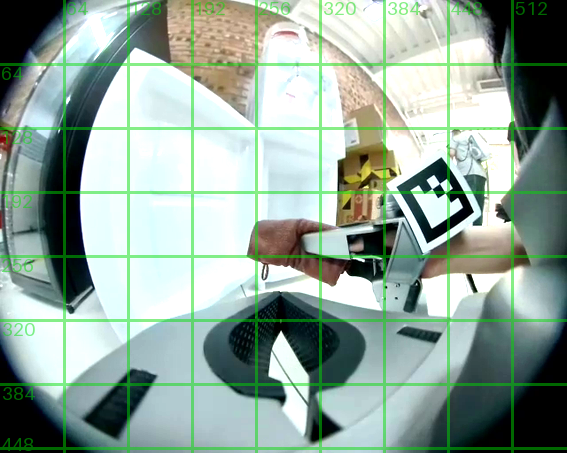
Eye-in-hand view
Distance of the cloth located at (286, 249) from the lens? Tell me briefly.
Somewhere near 17.7 cm.

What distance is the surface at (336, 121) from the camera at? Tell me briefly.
Somewhere near 38.4 cm.

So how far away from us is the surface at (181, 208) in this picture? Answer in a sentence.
I'd estimate 16.8 cm.

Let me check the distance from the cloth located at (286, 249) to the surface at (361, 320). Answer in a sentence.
I get 12.7 cm.

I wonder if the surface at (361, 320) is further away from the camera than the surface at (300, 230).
no

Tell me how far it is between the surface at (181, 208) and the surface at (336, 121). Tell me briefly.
Roughly 52.6 cm.

